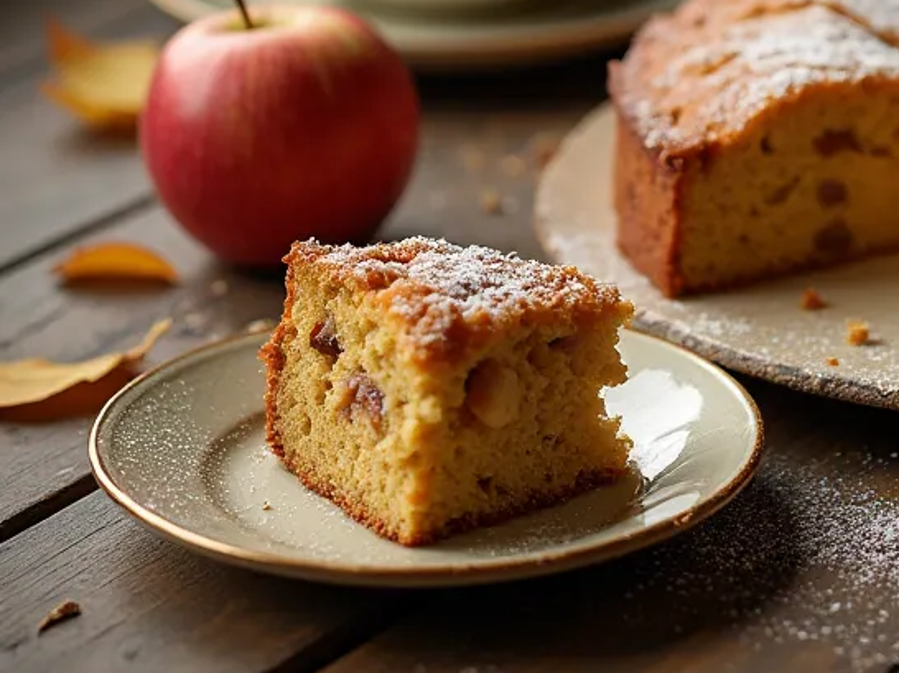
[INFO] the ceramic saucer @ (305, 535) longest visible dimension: 6 inches.
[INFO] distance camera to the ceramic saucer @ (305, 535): 35 inches.
